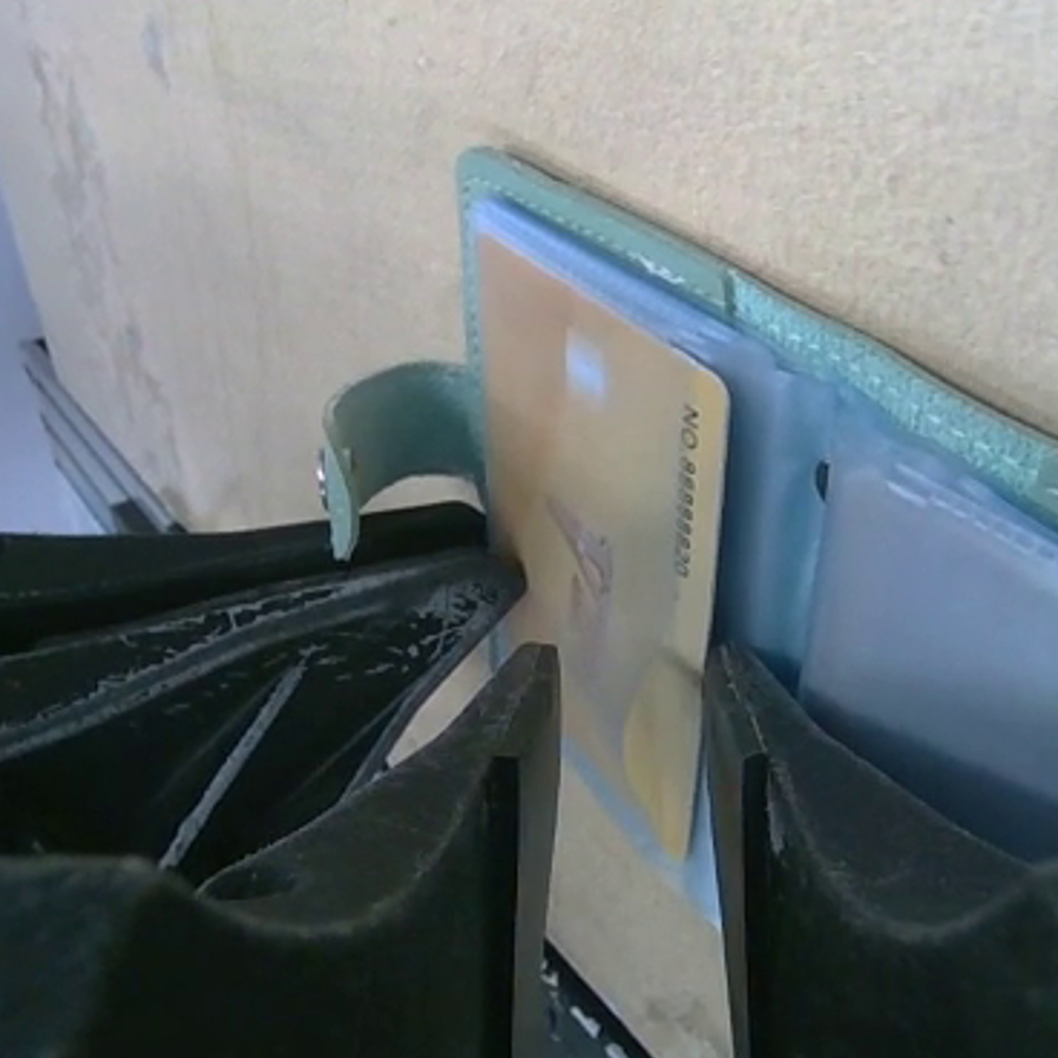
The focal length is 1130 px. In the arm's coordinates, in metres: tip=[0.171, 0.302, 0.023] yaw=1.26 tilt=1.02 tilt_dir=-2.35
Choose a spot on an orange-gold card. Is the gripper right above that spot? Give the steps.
Orange-gold card: at (608, 424)
Going straight down, the gripper lands at: (701, 640)
Gap right in the picture ~ -0.019 m
Gap up in the picture ~ 0.026 m
Picture right, in the arm's axes = (cos(yaw), sin(yaw)) = (cos(1.26), sin(1.26)) = (0.306, 0.952)
Picture up, in the arm's axes = (-sin(yaw), cos(yaw)) = (-0.952, 0.306)
Move = gap right * picture right + gap up * picture up = -0.019 * (0.306, 0.952) + 0.026 * (-0.952, 0.306) = (-0.031, -0.010) m
Goal = tip + move = (0.171, 0.302) + (-0.031, -0.010) = (0.140, 0.292) m
Distance to move = sqrt((-0.031)**2 + (-0.010)**2) = 0.033 m
Lined up (within 0.02 m)? 0.033 >= 0.02, so no
